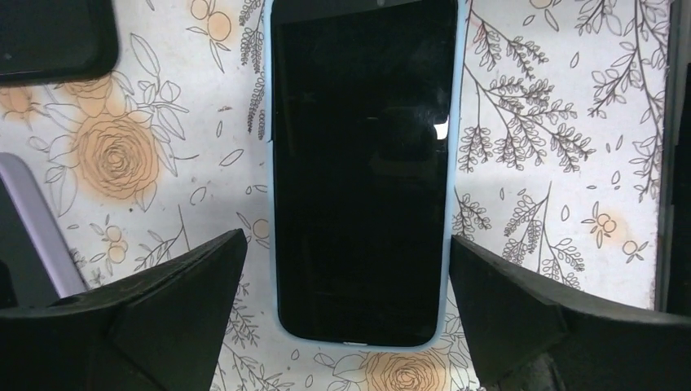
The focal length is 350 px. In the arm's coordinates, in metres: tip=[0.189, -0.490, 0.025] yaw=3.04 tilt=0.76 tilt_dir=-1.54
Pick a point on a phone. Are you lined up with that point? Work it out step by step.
Phone: pixel (366, 54)
Where the gripper would land if lowered straight down: (342, 243)
Gap right in the picture ~ 0.011 m
Gap up in the picture ~ 0.074 m
Picture right, in the arm's axes = (cos(yaw), sin(yaw)) = (cos(3.04), sin(3.04)) = (-0.995, 0.101)
Picture up, in the arm's axes = (-sin(yaw), cos(yaw)) = (-0.101, -0.995)
Move = gap right * picture right + gap up * picture up = 0.011 * (-0.995, 0.101) + 0.074 * (-0.101, -0.995) = (-0.018, -0.073) m
Goal = tip + move = (0.189, -0.490) + (-0.018, -0.073) = (0.171, -0.563) m
Distance to move = sqrt((-0.018)**2 + (-0.073)**2) = 0.075 m
Lined up (within 0.02 m)? 0.075 >= 0.02, so no
